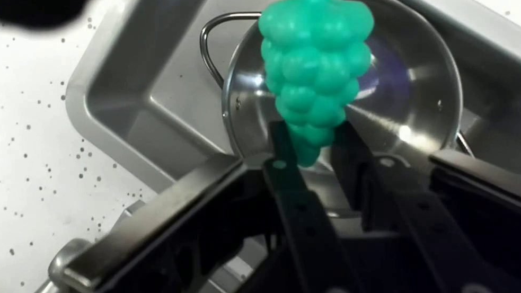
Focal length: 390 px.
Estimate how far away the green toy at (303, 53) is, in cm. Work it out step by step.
True size ≈ 4.8 cm
Opposite edges: (261, 16), (353, 99)
Size in the image = sqrt((353 - 261)^2 + (99 - 16)^2) = 124 px
Depth = focal length * true size / size in the image = 390 * 4.8 / 124 = 15.1 cm
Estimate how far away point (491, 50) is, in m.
0.201
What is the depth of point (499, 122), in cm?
22.6
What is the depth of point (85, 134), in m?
0.253
